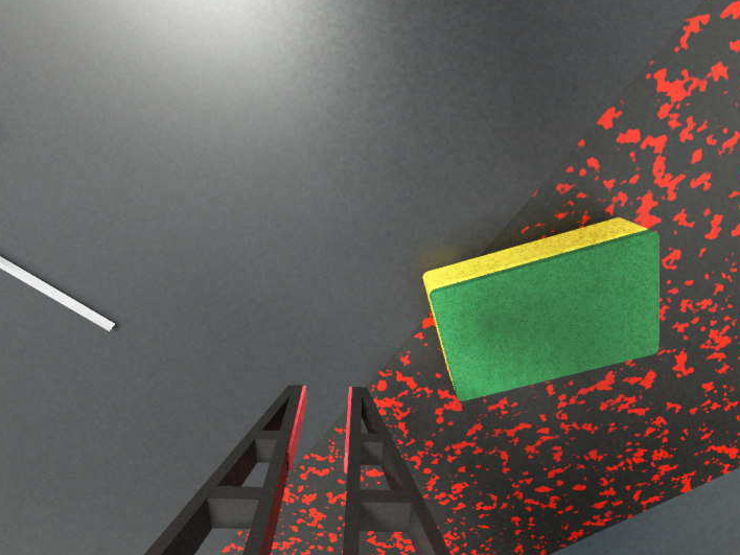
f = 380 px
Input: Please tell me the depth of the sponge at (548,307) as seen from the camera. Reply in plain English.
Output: In camera coordinates, the sponge at (548,307) has a depth of 0.190 meters.
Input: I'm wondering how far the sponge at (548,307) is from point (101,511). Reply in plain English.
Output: Straight-line distance, point (101,511) to the sponge at (548,307): 0.348 meters.
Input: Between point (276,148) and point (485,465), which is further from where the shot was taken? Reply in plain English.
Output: Between point (485,465) and point (276,148), the more distant from the lens is point (485,465).
